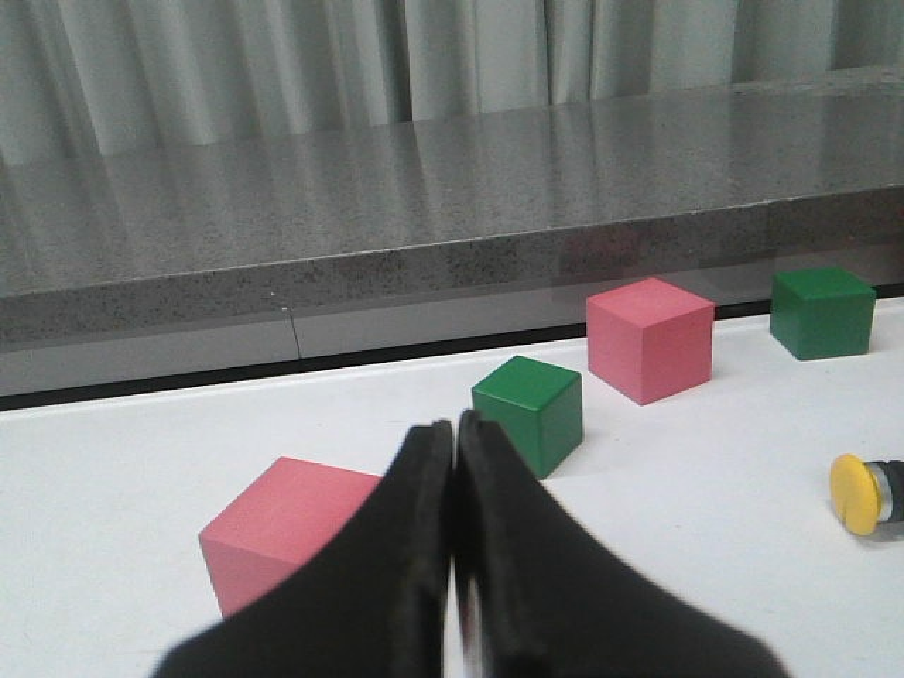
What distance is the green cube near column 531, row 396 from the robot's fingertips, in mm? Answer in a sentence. Measured at the fingertips, my distance to the green cube near column 531, row 396 is 291 millimetres.
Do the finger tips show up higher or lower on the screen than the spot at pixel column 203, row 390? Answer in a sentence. In the image, the finger tips appear lower than the spot at pixel column 203, row 390.
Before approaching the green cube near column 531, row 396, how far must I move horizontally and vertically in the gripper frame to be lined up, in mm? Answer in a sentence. The in-plane displacement from the gripper axis to the green cube near column 531, row 396 amounts to 50 millimetres right and 116 millimetres down.
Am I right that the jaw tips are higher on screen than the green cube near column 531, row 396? No.
